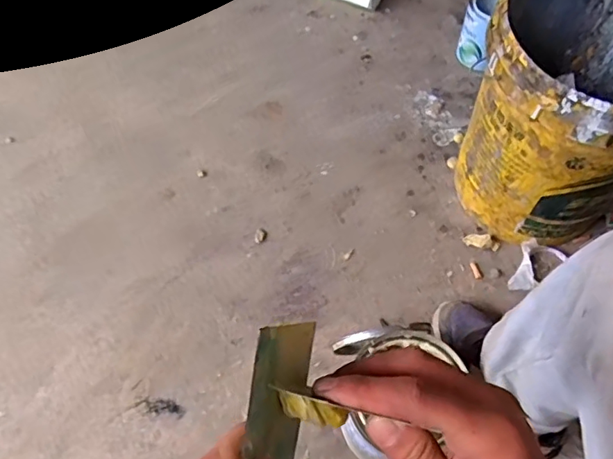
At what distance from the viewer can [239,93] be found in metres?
1.098

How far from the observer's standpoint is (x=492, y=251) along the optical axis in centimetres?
88.3

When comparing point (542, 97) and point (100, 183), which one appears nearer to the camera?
point (542, 97)

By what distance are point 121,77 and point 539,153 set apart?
0.853 meters

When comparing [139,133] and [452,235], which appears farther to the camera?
[139,133]

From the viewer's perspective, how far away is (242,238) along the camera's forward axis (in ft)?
3.023

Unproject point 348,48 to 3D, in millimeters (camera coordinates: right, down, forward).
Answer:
(95, -397, 1164)

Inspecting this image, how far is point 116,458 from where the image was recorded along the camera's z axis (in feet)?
2.487

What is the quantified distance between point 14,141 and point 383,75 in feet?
2.444

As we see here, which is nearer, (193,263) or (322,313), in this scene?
(322,313)

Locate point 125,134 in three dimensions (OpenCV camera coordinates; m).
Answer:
(-0.349, -0.183, 1.062)

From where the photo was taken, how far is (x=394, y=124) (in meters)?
1.051

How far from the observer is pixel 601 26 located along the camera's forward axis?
78.7cm

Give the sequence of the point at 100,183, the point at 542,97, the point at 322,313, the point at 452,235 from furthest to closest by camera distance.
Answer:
the point at 100,183 → the point at 452,235 → the point at 322,313 → the point at 542,97

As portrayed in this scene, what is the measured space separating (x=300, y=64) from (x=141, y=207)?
45.9 centimetres

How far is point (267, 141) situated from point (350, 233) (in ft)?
0.858

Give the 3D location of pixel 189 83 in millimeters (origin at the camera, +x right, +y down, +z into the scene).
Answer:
(-236, -298, 1109)

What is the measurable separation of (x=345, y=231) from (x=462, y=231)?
0.678ft

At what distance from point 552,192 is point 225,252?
1.743 ft

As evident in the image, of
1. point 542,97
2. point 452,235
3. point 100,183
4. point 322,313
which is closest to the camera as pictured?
point 542,97

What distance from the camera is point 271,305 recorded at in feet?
2.782

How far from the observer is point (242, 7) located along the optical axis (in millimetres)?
1259

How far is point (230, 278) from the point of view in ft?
2.915
